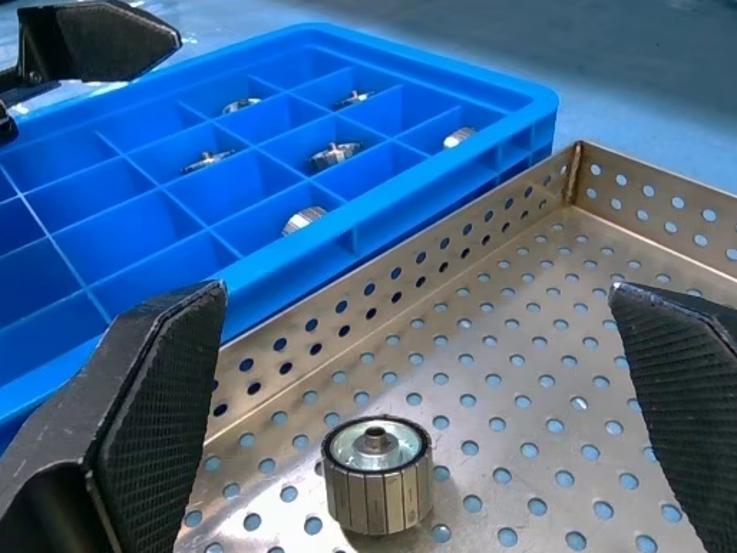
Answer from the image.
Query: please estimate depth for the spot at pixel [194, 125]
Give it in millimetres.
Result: Looks like 364 millimetres.
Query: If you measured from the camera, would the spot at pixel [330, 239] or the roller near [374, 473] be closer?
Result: I'd say the roller near [374, 473].
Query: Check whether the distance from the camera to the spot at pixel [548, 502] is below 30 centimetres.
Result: Yes
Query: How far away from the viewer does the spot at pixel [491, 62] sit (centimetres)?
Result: Looks like 46.8 centimetres.
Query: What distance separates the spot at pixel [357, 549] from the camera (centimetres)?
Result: Somewhere near 18.3 centimetres.
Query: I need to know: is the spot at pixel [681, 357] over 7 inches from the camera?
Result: No
